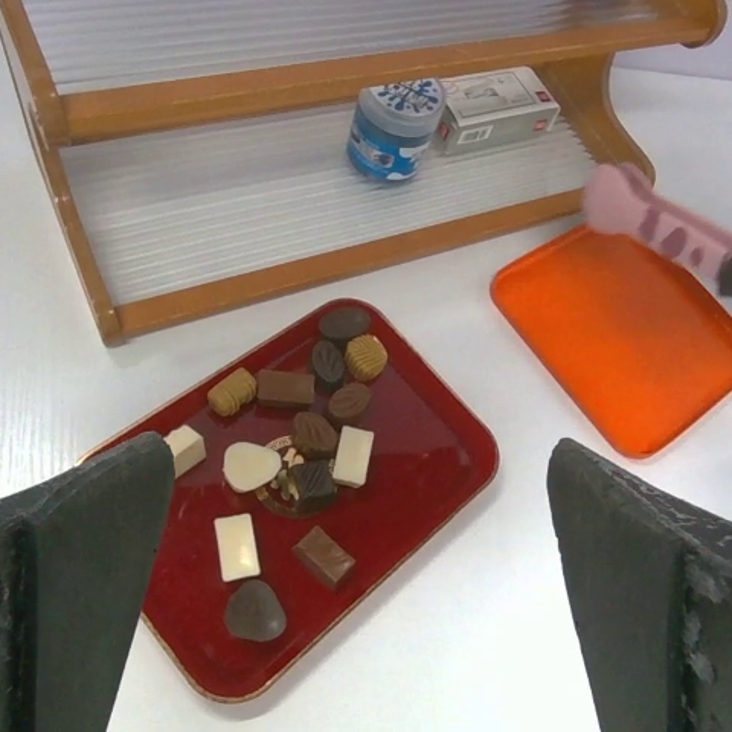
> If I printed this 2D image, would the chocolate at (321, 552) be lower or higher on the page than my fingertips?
lower
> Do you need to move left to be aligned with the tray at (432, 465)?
no
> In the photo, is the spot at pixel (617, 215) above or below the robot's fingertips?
above
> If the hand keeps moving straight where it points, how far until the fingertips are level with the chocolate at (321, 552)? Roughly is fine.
0.08 m
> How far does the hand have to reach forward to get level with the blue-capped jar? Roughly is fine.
0.37 m
